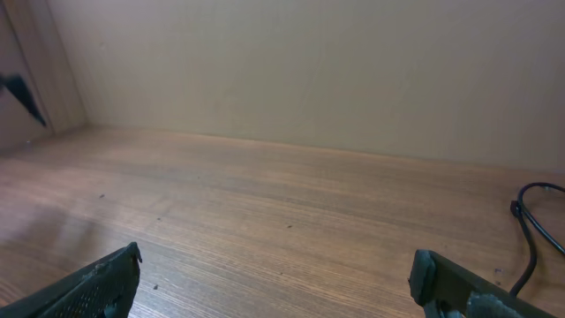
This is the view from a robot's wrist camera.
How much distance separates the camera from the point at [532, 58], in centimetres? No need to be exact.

approx. 44 cm

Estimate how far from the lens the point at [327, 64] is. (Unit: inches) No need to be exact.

approx. 23 in

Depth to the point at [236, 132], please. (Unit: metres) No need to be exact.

approx. 0.74 m

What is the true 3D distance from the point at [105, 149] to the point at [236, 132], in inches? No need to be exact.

approx. 13 in

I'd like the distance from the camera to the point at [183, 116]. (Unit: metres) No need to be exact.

approx. 0.80 m

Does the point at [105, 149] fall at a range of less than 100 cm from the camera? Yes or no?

yes

